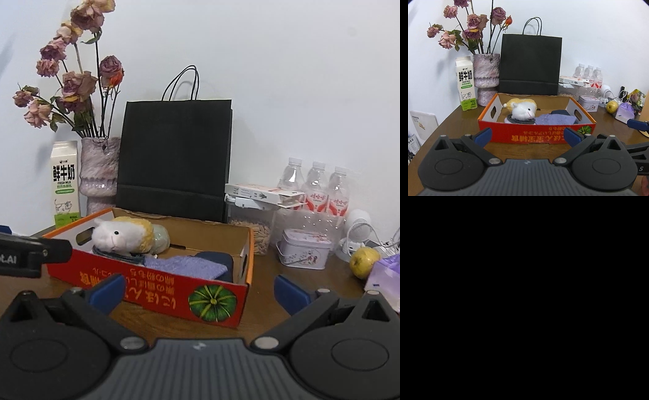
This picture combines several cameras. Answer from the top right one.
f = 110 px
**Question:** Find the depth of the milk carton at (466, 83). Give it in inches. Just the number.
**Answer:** 16.3

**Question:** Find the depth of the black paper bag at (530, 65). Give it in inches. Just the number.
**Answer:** 17.5

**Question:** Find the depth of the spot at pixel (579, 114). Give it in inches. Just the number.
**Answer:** 14.9

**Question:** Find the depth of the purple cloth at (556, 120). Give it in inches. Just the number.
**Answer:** 14.7

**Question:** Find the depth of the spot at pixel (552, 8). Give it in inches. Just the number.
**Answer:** 17.1

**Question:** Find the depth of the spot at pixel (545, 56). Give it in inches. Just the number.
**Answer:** 16.9

